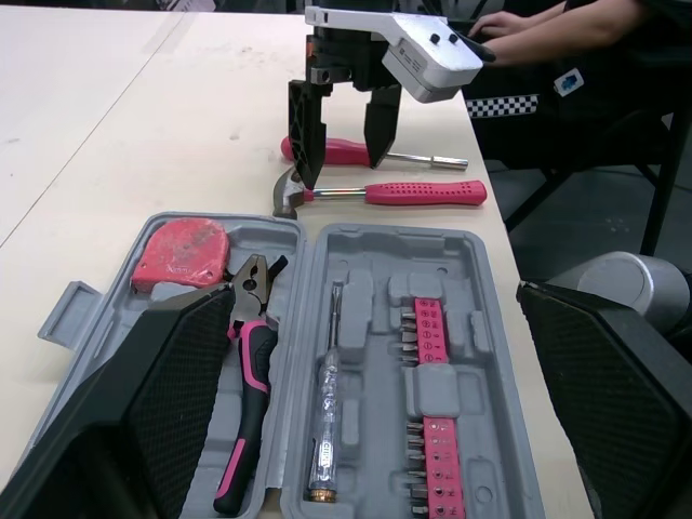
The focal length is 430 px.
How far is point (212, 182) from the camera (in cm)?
36.3
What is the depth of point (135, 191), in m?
0.356
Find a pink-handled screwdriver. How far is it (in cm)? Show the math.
Location: (397, 194)
Edges: (304, 193), (486, 193)
Size in pixels = 486 - 304 = 182 px
Real size ≈ 14.7 cm
Depth = focal length * real size / size in pixels = 430 * 14.7 / 182 = 34.7 cm
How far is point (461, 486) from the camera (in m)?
0.192
